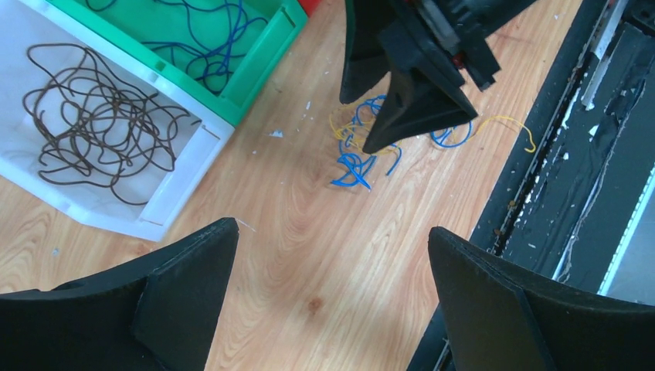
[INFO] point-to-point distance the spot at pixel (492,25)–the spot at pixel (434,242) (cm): 11
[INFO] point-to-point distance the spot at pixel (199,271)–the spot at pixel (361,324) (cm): 26
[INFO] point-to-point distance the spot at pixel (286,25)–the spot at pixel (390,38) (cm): 19
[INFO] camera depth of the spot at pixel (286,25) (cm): 29
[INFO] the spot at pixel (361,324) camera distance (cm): 34
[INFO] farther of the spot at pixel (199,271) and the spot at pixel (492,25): spot at pixel (492,25)
